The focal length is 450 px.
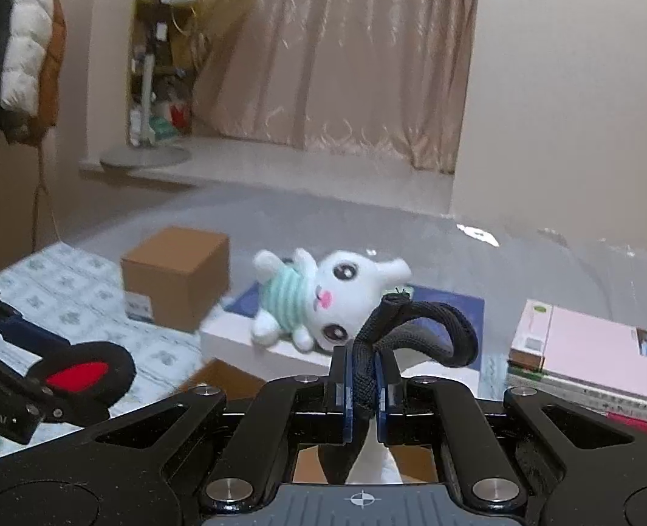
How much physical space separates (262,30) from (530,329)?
1.999 m

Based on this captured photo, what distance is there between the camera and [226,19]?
62.42 inches

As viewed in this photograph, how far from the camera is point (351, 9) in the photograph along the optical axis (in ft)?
6.058

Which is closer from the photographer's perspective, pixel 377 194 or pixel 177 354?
pixel 177 354

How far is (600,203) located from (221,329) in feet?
3.672

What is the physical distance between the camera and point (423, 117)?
1883mm

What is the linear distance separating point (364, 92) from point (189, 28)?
0.835 m

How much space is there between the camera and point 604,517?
4.5 centimetres

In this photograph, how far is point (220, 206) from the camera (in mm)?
1189

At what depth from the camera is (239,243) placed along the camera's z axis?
973 mm

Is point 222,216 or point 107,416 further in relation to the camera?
point 222,216

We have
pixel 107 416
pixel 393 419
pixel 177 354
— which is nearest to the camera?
pixel 393 419

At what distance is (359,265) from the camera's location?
53.6 centimetres

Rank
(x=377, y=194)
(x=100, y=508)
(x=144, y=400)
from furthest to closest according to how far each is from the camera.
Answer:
(x=377, y=194) → (x=144, y=400) → (x=100, y=508)

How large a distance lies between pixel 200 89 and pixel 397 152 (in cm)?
107.4

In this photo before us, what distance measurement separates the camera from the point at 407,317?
0.137m

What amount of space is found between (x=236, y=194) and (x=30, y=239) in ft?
3.252

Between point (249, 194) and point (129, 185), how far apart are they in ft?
2.060

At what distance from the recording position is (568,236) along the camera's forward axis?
3.895 feet

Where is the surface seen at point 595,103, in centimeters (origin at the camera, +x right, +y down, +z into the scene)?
(75.5, -44.6, 105.3)

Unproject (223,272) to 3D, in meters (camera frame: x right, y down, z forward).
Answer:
(-0.170, 0.017, 0.760)

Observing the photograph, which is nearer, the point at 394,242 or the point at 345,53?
the point at 394,242

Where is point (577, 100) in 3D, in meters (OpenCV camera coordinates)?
(0.702, -0.453, 1.070)
